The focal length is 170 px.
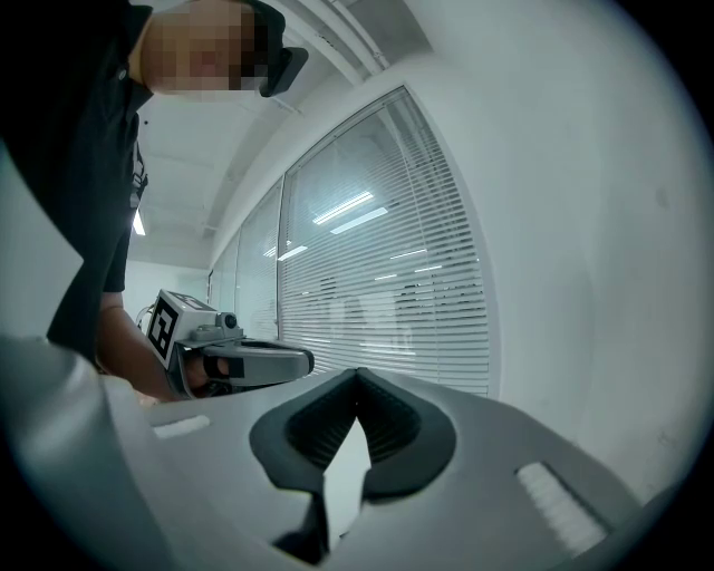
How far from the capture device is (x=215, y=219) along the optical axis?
3142 mm

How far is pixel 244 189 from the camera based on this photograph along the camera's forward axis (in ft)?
6.824

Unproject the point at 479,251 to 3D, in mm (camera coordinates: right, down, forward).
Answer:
(348, -92, 413)

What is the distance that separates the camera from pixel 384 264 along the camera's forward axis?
62.6 cm

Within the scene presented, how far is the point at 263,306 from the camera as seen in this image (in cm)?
120.9

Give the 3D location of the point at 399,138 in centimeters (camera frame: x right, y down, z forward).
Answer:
(19.9, -66.8, 62.1)

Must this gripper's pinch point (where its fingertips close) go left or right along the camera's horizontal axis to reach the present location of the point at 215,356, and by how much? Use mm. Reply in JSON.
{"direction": "left", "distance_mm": 108}

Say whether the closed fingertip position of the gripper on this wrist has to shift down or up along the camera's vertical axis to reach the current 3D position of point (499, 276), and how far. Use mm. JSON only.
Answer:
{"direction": "up", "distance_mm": 75}

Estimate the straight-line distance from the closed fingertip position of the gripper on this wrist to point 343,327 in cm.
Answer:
63.0

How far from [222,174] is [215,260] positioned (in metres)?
1.785

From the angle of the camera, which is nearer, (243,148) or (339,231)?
(339,231)

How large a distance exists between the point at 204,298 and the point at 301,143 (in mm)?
4617

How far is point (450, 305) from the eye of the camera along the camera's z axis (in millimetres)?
476

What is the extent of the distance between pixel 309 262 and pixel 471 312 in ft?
2.577

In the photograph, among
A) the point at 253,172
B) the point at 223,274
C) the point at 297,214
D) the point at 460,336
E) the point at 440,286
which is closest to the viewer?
the point at 460,336

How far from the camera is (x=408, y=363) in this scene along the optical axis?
1.740 ft

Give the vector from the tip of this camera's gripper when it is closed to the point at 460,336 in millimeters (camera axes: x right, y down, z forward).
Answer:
(316, 103, 339)

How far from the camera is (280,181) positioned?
4.212 feet

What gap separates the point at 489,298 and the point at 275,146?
248.6cm

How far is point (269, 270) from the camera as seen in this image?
1194 millimetres

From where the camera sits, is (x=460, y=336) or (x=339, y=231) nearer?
(x=460, y=336)

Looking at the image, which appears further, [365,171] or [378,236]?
[365,171]

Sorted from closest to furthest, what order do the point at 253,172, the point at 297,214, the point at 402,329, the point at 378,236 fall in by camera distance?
the point at 402,329 → the point at 378,236 → the point at 297,214 → the point at 253,172

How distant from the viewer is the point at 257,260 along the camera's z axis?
1.386 m

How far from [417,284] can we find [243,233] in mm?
2105

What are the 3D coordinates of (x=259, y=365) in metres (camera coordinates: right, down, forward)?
(-0.082, 0.069, 0.123)

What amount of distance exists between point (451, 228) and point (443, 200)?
109mm
